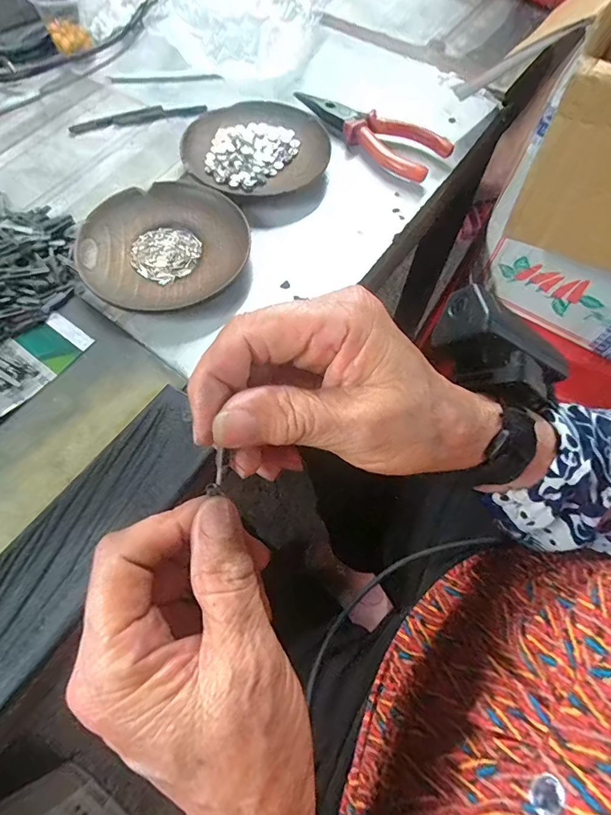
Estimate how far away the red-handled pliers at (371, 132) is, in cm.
38.2
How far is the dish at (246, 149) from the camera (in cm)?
36.1
